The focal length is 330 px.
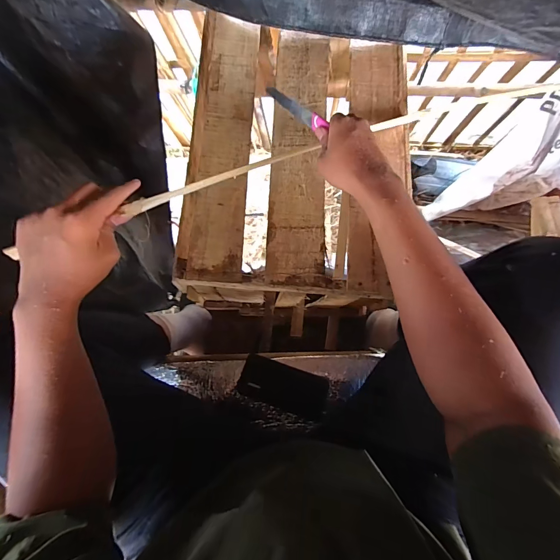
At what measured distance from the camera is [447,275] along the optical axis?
0.304m

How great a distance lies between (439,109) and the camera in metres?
1.270

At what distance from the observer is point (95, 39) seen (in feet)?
2.132

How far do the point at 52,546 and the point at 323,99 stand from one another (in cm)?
64.4

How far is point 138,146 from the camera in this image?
0.832 meters

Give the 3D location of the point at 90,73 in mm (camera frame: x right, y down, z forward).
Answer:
(-389, -426, 694)

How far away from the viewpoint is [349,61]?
1.786 ft

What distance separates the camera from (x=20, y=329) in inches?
13.00

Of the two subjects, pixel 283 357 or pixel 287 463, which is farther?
pixel 283 357

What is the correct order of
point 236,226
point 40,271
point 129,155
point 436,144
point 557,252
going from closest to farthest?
point 557,252 < point 40,271 < point 236,226 < point 129,155 < point 436,144

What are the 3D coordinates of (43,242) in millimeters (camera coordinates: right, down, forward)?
(-230, -37, 331)

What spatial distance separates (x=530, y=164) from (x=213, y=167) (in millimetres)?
818

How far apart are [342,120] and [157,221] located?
0.715 m

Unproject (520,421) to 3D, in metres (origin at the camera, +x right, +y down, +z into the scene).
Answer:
(0.177, 0.104, 0.243)

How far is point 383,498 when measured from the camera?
305 millimetres

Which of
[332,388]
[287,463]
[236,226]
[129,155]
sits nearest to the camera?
[287,463]

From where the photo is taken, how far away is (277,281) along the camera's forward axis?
1.534 ft

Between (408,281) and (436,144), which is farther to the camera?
(436,144)

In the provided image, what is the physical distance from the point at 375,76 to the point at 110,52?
0.525 meters

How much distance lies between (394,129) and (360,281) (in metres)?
0.253

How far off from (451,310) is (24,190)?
0.653 m

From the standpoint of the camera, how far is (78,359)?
14.01 inches

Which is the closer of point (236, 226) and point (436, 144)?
point (236, 226)
